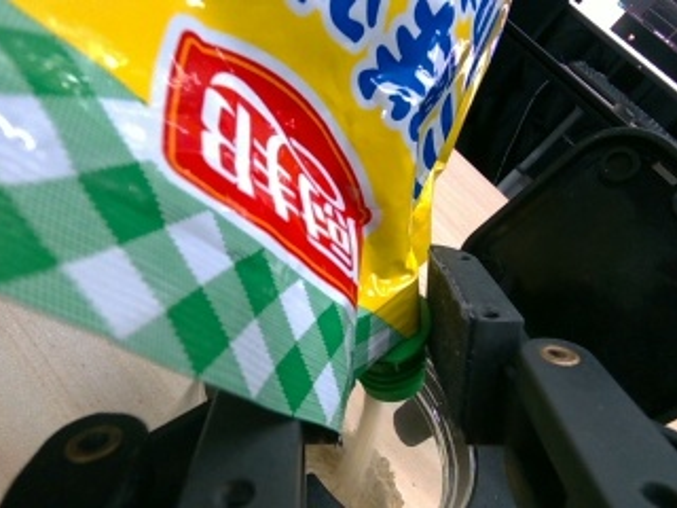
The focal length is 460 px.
[request] What distance is point (x=612, y=32) from the camera at?
[reply] 142.6 cm.
[request] Compared to point (x=373, y=367), how much farther from the lens is point (x=113, y=348)?
[reply] 7.7 cm.
[request] Tell me if point (x=608, y=227) is farther away than point (x=356, y=92).
[reply] Yes.
[request] Point (x=373, y=367) to point (x=356, y=92), how far?
[reply] 5.7 cm.
[request] Estimate how far from the lens point (x=53, y=424) is.
[reply] 14.8 cm.
[request] Checking: how far is point (x=570, y=212) from my camera right now?
[reply] 13.7 cm.
